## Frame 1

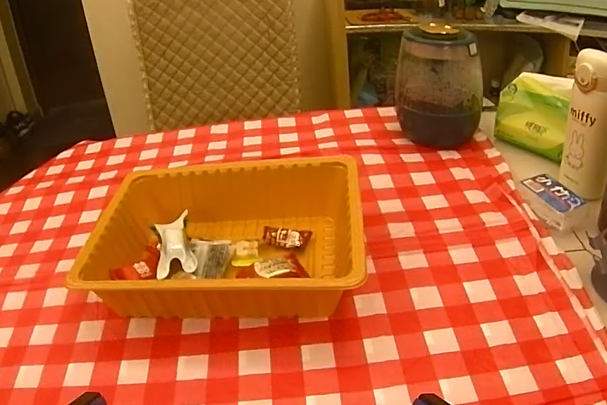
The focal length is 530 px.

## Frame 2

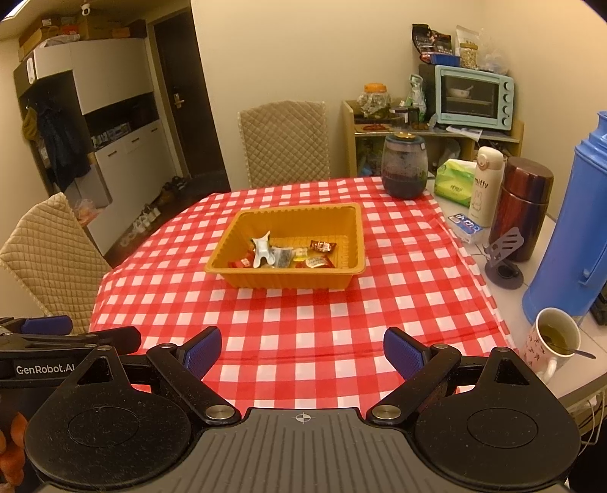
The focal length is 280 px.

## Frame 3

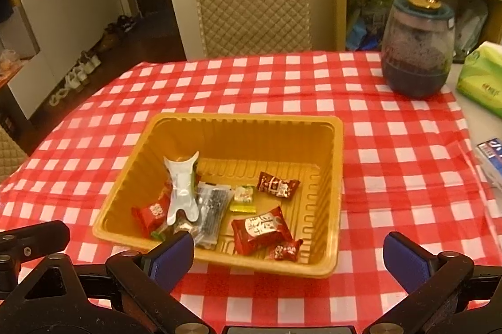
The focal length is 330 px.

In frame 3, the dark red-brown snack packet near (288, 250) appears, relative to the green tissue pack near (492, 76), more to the left.
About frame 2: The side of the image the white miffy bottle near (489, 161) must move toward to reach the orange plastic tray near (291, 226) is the left.
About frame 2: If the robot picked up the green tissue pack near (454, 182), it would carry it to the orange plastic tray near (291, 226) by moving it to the left in the frame.
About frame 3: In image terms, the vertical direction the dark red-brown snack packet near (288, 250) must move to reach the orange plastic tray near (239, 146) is up.
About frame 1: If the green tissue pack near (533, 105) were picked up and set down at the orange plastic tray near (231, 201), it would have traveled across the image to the left.
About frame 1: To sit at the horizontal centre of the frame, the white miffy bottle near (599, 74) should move left.
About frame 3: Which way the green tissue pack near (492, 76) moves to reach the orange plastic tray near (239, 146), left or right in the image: left.
